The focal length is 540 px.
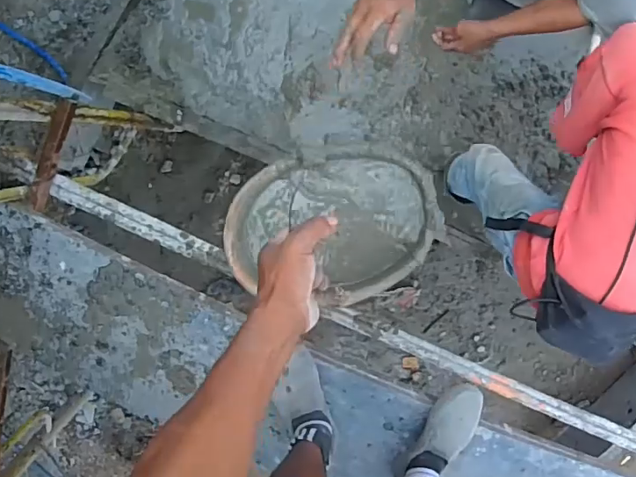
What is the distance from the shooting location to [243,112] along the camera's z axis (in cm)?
169.7

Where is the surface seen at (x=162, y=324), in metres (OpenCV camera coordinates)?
(-0.315, 0.170, 1.050)

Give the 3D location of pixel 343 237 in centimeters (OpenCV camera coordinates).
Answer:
(3.9, -0.1, 81.4)

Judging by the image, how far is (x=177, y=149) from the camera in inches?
78.28

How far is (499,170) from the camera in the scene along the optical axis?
1200 millimetres

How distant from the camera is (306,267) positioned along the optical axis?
51.4cm

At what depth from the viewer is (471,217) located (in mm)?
1693

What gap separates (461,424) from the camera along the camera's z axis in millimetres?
996

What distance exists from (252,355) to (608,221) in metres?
0.673

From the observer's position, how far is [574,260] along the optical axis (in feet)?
2.847

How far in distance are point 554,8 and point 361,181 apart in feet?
1.808

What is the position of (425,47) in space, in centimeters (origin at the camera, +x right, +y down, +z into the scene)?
(33.0, -61.4, 162.3)

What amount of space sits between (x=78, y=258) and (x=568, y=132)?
3.378 feet

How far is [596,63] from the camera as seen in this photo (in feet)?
2.855

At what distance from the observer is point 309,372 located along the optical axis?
100.3cm
